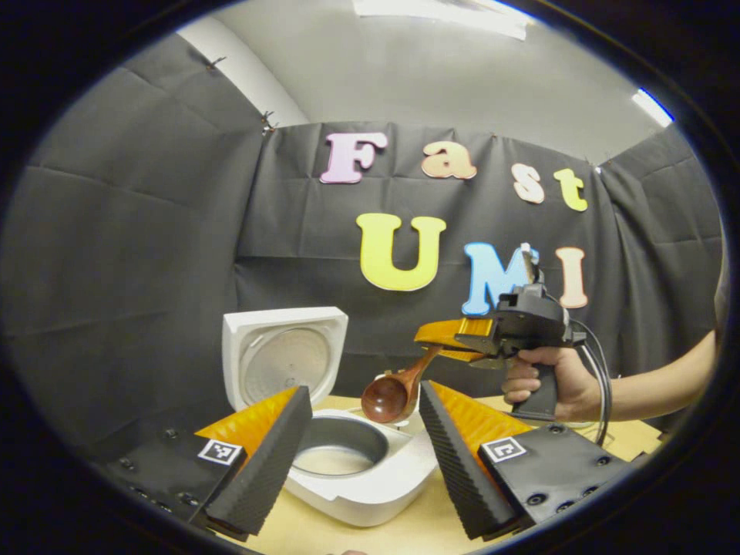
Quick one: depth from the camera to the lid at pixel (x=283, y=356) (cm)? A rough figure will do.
Its depth is about 39 centimeters.
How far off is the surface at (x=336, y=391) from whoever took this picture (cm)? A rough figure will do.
Around 88 centimeters.
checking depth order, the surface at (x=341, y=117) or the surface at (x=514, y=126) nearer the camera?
It looks like the surface at (x=514, y=126) is nearer.
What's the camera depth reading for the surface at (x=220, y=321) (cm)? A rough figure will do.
It's 82 centimeters away.
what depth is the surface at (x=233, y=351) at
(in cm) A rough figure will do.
Estimated at 29 centimeters.
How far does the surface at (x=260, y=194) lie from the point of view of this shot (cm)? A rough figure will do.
Roughly 100 centimeters.
